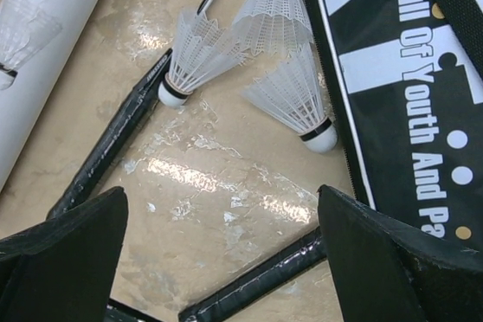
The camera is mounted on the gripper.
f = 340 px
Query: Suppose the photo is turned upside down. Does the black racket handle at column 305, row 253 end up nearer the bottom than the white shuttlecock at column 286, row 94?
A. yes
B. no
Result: B
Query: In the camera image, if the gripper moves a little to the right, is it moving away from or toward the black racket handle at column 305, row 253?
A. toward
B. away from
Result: A
